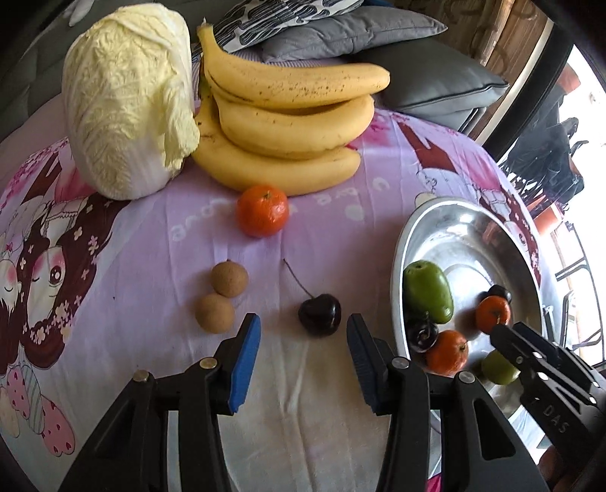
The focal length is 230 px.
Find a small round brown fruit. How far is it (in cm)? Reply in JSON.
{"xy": [228, 275], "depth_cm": 14.2}
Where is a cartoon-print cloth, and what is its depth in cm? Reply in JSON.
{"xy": [102, 279], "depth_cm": 13.8}
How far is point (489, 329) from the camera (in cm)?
15.2
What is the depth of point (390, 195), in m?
0.222
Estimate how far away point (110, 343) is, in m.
0.121
